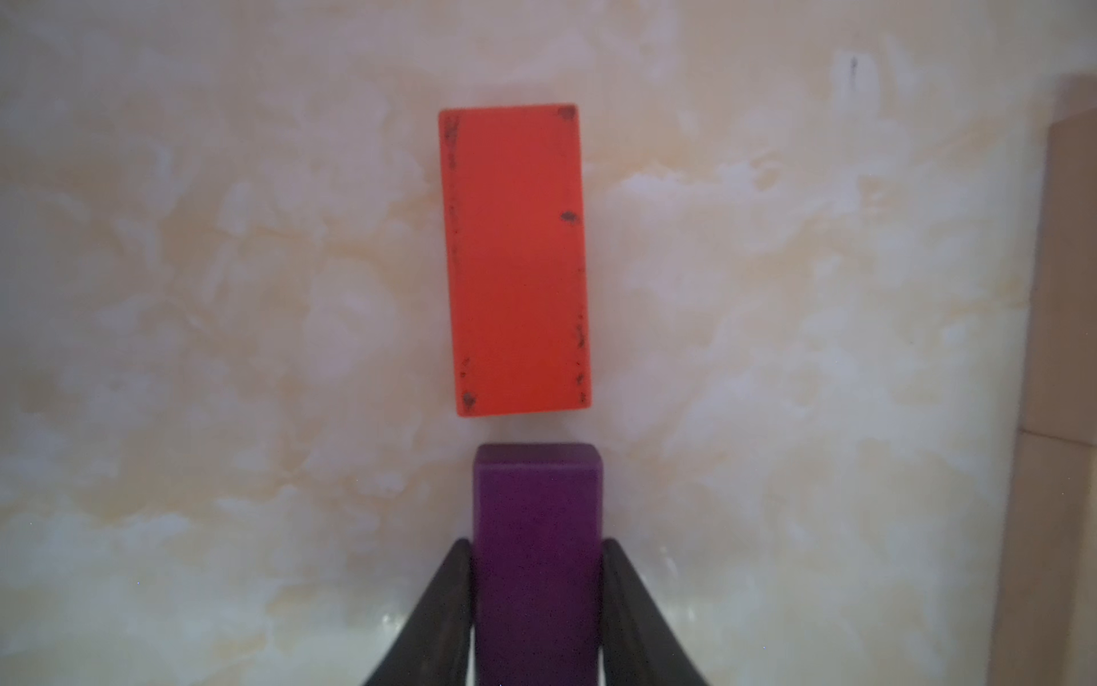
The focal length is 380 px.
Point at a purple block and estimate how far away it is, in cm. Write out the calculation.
Pixel: (535, 484)
Opposite edges: (473, 564), (600, 564)
Apparent size = 600 - 473 = 127 px
Physical size ~ 2.7 cm
Depth = focal length * physical size / apparent size = 380 * 2.7 / 127 = 8.1 cm
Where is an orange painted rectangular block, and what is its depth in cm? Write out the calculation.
Pixel: (512, 172)
Opposite edges: (448, 263), (585, 255)
Apparent size = sqrt((585 - 448)**2 + (263 - 255)**2) = 137 px
Physical size ~ 2.9 cm
Depth = focal length * physical size / apparent size = 380 * 2.9 / 137 = 8.0 cm
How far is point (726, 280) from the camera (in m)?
0.098
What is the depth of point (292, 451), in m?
0.096
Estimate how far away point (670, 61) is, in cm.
9.5
